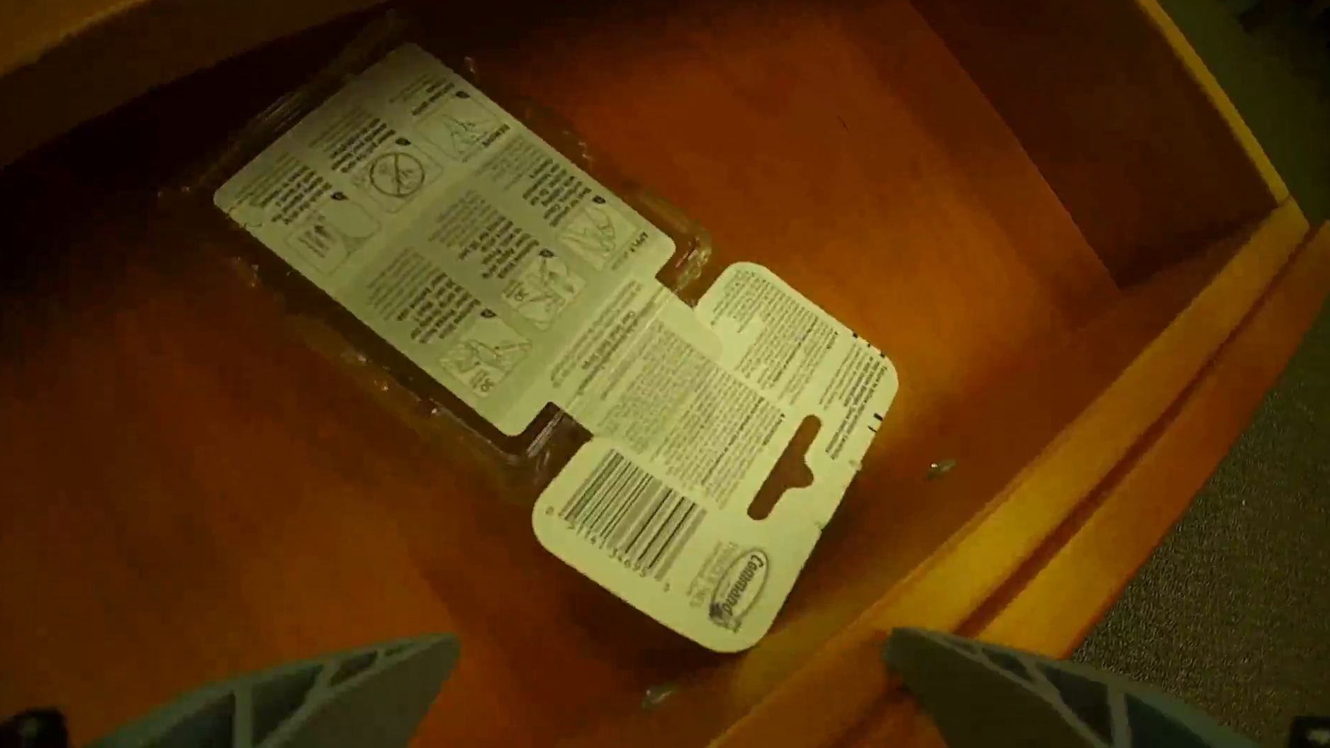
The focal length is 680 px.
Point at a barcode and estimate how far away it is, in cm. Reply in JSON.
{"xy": [624, 511], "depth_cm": 15.5}
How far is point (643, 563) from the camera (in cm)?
15.3
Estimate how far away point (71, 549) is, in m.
0.144
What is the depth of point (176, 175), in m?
0.165
